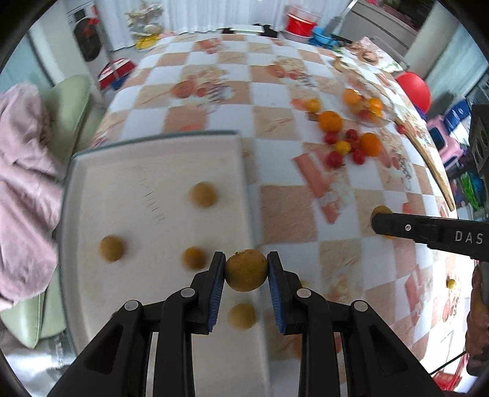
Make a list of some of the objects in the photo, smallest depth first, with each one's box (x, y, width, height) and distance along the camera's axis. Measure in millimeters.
1. white rectangular tray: [60, 133, 210, 264], 184 mm
2. red cherry tomato: [326, 151, 17, 17], 214 mm
3. orange fruit: [359, 133, 23, 24], 221 mm
4. red cherry tomato: [352, 149, 13, 16], 223 mm
5. orange fruit: [318, 111, 24, 22], 224 mm
6. red cherry tomato: [324, 132, 14, 13], 227 mm
7. clear glass bowl: [340, 69, 56, 58], 231 mm
8. red cherry tomato: [345, 129, 14, 11], 232 mm
9. orange fruit: [304, 98, 17, 15], 243 mm
10. orange fruit: [342, 88, 19, 18], 248 mm
11. orange fruit: [368, 97, 15, 17], 251 mm

